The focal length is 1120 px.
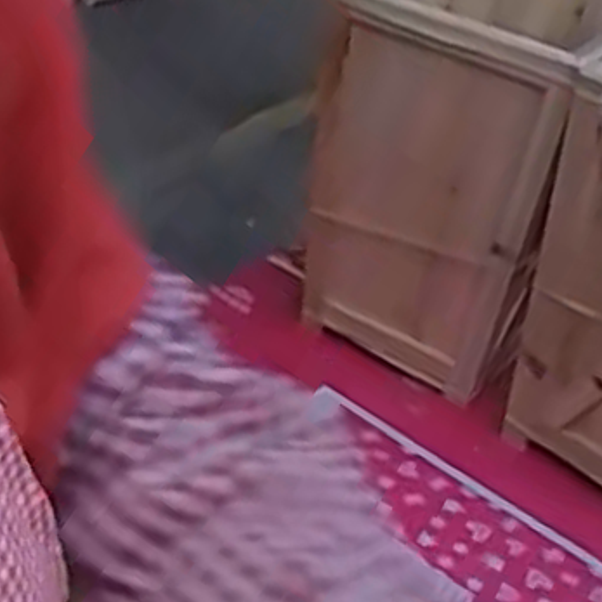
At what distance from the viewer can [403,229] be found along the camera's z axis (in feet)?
3.554

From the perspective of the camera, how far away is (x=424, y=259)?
1082 millimetres

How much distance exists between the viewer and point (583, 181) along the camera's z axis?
92.0 centimetres

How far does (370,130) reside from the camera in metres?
1.053

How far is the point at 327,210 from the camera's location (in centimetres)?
112.8

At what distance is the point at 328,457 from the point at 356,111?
0.742 meters

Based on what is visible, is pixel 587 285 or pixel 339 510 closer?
pixel 339 510

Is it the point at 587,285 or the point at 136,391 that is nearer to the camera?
the point at 136,391

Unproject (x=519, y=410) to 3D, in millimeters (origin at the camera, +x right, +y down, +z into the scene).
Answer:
(208, 104, 1083)

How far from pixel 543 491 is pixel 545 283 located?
9.11 inches

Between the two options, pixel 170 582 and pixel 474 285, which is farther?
pixel 474 285

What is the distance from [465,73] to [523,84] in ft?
0.195

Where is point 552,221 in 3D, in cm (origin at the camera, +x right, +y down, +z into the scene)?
(21.2, -6.8, 96.2)

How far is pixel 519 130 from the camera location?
0.943 m

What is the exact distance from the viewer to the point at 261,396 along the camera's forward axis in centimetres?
35.3

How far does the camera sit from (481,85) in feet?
3.142

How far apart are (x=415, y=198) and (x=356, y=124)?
92mm

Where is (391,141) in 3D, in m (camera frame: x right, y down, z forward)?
(0.083, -0.148, 1.039)

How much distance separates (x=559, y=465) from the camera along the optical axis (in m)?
1.084

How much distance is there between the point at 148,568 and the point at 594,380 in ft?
2.434

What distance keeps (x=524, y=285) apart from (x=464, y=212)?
85 mm
